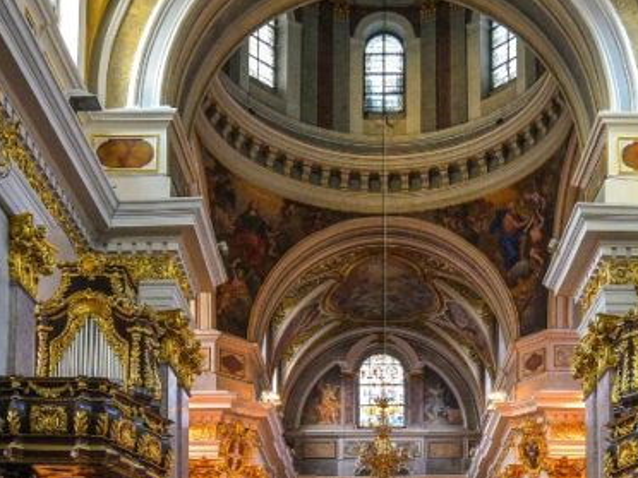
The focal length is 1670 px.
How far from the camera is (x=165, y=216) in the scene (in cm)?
2080

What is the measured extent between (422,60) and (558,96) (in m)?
6.19

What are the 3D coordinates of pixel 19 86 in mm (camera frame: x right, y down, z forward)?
(-2781, -1411, 15881)

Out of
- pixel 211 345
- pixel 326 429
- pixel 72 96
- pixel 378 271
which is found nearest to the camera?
pixel 72 96

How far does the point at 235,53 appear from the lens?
32.5m

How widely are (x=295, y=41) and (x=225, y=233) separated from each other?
512cm

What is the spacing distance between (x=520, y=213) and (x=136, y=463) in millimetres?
17901

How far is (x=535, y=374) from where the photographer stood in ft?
105

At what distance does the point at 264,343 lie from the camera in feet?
123

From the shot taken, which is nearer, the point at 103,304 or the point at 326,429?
the point at 103,304

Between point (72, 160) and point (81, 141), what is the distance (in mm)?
223

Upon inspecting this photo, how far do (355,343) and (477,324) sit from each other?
7740 mm

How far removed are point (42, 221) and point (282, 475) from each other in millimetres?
25590

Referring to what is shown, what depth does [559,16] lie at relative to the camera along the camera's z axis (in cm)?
2189

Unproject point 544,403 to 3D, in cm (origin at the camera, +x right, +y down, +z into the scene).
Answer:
(408, 297, 2992)

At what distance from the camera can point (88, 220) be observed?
2003 cm

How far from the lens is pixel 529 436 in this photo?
1202 inches

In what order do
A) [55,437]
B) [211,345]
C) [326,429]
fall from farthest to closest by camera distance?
[326,429] → [211,345] → [55,437]

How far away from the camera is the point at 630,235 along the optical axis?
2056 cm

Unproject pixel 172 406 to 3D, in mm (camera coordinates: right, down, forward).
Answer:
(-1846, 2119, 21061)

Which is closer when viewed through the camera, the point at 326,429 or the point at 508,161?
the point at 508,161

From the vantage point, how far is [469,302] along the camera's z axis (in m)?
38.0

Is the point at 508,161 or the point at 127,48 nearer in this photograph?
the point at 127,48
